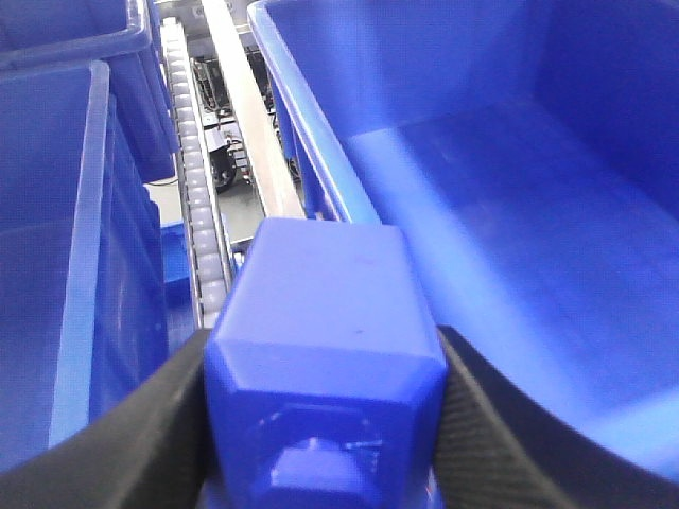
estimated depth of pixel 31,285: 48.8 centimetres
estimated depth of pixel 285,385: 7.9 centimetres
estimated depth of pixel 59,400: 23.1 centimetres
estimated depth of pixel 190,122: 70.9 centimetres
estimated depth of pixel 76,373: 24.1 centimetres
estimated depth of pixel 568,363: 39.2 centimetres
